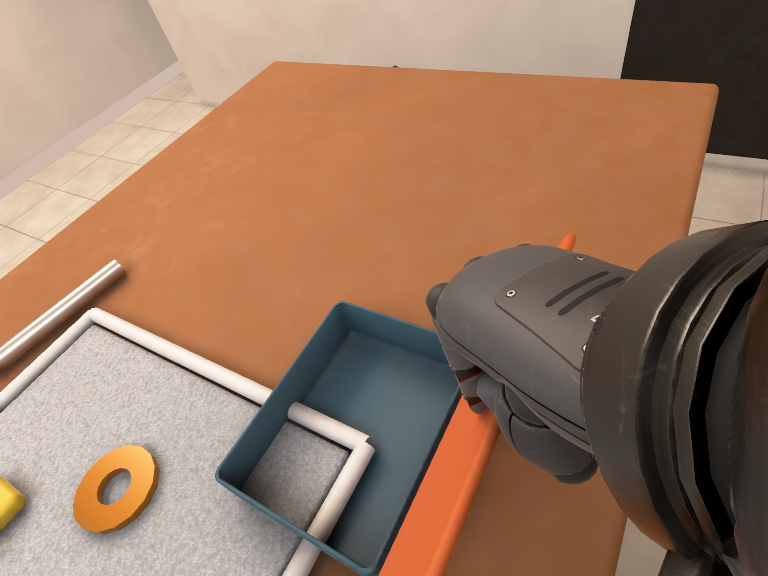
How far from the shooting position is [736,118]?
4.795 ft

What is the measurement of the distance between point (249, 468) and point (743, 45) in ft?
5.58

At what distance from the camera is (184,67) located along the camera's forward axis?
257.9 cm

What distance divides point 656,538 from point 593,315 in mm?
49

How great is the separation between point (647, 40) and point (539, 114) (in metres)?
1.10

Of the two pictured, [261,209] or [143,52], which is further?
[143,52]

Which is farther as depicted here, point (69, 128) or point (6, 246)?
point (69, 128)

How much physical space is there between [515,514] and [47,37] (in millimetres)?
3452

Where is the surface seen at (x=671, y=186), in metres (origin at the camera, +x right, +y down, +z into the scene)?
(0.319, -0.113, 0.512)

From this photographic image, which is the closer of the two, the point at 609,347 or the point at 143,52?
the point at 609,347

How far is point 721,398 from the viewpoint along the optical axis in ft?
0.22

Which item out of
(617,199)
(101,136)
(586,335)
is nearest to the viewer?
(586,335)

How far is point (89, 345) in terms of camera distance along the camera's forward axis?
510mm

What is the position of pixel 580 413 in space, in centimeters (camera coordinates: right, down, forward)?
(4.5, 2.8, 10.4)

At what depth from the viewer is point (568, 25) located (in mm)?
1503

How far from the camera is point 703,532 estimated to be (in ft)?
0.23

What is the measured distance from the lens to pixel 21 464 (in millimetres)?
426

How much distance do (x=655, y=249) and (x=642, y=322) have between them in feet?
1.47

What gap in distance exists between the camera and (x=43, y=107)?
270.6 cm

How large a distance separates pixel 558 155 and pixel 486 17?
128.9cm

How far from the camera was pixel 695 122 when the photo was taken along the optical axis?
1.890ft

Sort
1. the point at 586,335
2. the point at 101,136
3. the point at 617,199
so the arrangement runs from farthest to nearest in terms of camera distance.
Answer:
the point at 101,136 > the point at 617,199 > the point at 586,335

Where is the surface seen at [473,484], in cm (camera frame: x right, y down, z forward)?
(3.4, 7.4, 17.3)
